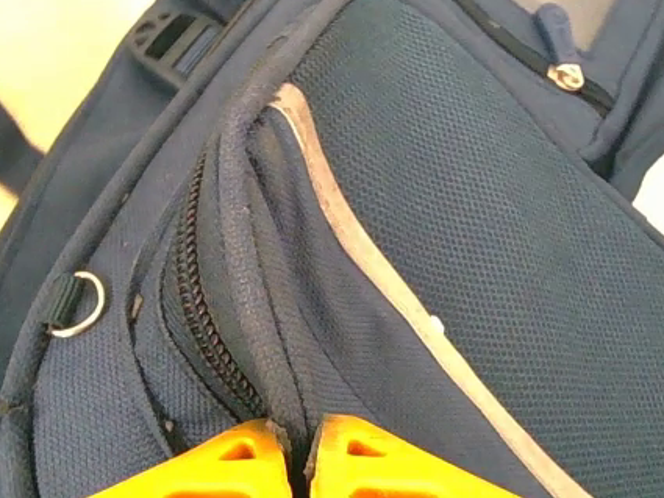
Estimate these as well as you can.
Q: How big is the depth gap between the spot at <663, 46> and the spot at <255, 353>?
Options: 13.2 inches | 3.8 inches | 24.4 inches | 7.1 inches
A: 7.1 inches
Q: Tell me: the spot at <230, 295> or the spot at <17, 24>, which is nearer the camera?
Options: the spot at <17, 24> | the spot at <230, 295>
A: the spot at <230, 295>
Q: the depth at the spot at <192, 308>?
Options: 1.0 inches | 4.2 inches | 0.5 inches | 2.0 inches
A: 4.2 inches
Q: Tell me the distance from the camera to the spot at <3, 142>.
Options: 10.0 inches | 2.9 inches | 5.4 inches
A: 10.0 inches
